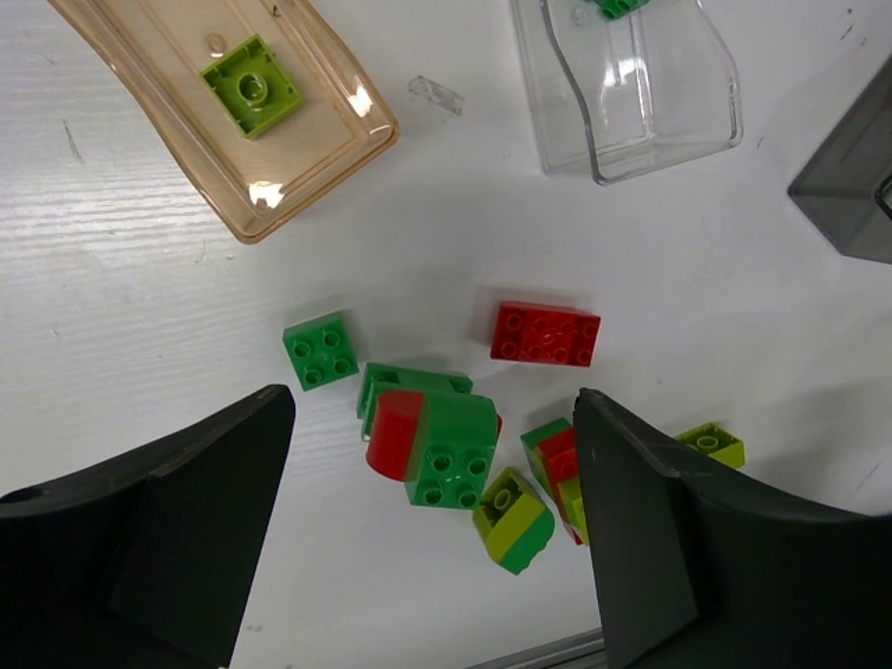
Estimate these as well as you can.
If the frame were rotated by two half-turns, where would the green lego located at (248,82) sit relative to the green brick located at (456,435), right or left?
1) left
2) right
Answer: 1)
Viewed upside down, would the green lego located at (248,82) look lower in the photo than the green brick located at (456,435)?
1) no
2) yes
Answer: 2)
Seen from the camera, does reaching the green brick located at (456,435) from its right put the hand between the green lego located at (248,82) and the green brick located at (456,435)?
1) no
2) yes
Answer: 1)
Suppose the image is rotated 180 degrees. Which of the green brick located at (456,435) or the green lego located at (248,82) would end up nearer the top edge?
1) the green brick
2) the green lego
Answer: 1)
